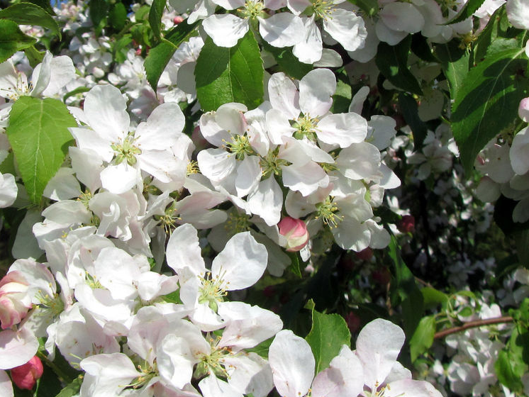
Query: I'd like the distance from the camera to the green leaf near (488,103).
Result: 29.7 centimeters.
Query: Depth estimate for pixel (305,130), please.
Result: 31.8 centimeters.
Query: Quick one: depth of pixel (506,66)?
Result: 29.9 centimeters.
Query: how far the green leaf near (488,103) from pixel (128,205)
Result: 13.4 centimeters.
